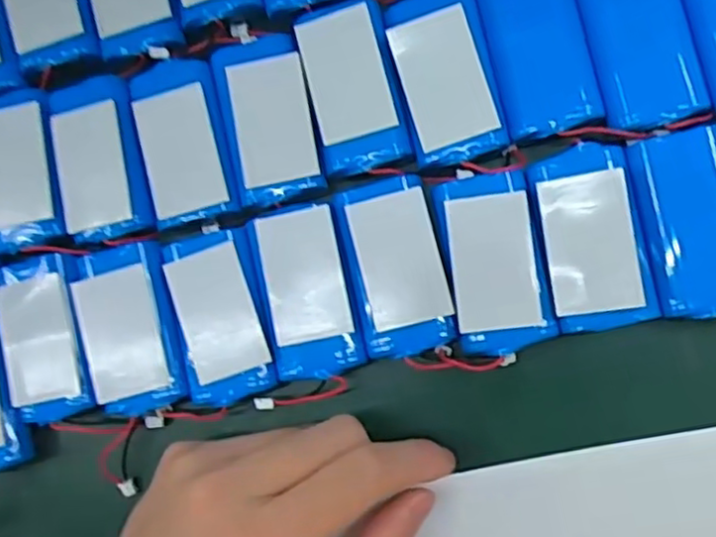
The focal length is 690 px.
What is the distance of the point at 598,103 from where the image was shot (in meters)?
0.27

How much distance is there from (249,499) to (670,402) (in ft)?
0.55

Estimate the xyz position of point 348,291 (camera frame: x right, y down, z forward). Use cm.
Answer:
(-0.4, 0.9, 26.7)

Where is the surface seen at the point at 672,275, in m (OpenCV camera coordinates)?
(0.116, 0.003, 0.258)

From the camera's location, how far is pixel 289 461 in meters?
0.23

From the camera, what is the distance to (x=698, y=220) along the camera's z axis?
0.26 metres

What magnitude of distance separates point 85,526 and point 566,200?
24.9 cm

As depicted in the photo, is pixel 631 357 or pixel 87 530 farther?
pixel 87 530

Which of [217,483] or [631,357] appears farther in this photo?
[631,357]

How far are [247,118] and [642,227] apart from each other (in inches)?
6.24

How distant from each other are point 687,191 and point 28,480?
0.958 feet

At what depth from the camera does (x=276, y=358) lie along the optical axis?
270 mm

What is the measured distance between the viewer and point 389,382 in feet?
0.96

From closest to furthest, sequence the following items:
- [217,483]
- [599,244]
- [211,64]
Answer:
[217,483] < [599,244] < [211,64]

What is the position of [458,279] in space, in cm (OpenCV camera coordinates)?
(3.8, 0.4, 26.3)

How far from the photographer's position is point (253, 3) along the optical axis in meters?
0.29

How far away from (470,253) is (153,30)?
0.16 m

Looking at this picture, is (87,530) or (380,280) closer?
(380,280)

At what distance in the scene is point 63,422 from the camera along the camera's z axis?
0.28 m

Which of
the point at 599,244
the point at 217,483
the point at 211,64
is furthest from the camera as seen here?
the point at 211,64

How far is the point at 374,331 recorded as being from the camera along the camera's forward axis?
267 mm

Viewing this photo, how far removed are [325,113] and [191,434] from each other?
0.14 meters

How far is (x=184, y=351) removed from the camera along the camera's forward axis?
0.28 metres
